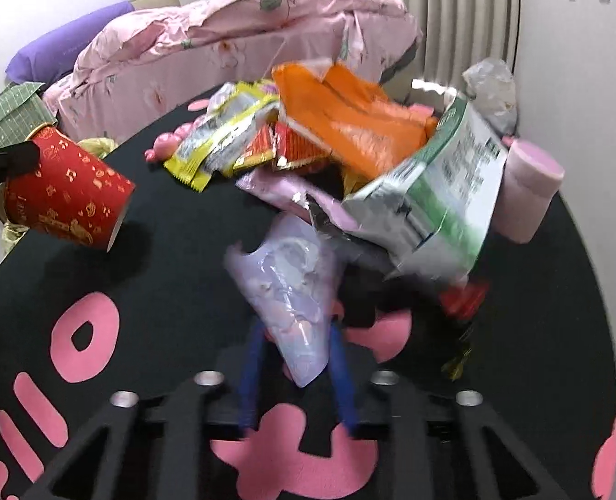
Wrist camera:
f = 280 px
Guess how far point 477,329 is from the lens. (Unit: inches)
5.3
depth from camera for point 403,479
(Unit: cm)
4.1
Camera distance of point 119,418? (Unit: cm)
5.0
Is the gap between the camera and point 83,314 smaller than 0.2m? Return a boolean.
True
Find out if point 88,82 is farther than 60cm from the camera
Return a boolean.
True
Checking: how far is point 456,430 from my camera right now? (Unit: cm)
5.7
